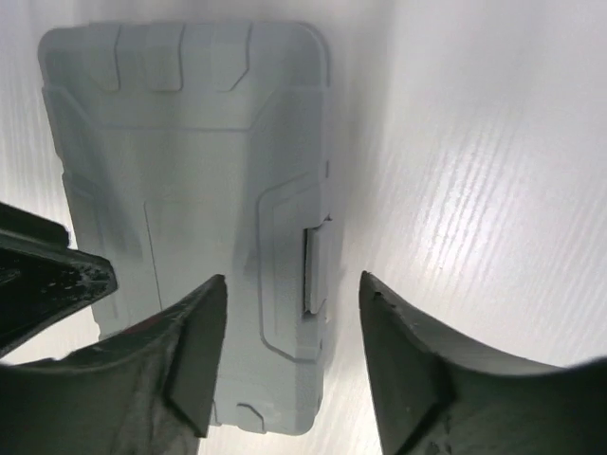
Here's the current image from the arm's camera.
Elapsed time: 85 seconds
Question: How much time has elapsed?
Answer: 85 seconds

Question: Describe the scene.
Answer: A grey plastic case with raised panels and a latch on one side lies on a pale, smooth surface. Black gripper fingers reach in from the bottom of the view, and another dark part shows at the left edge.

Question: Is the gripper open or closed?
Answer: The gripper is open, with a gap between its fingers.

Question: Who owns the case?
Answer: I can't tell who owns it from the photo.

Question: What's the distance between the white table at (474, 142) and the closed grey case at (190, 190)? [inches]
Answer: 5.1 inches

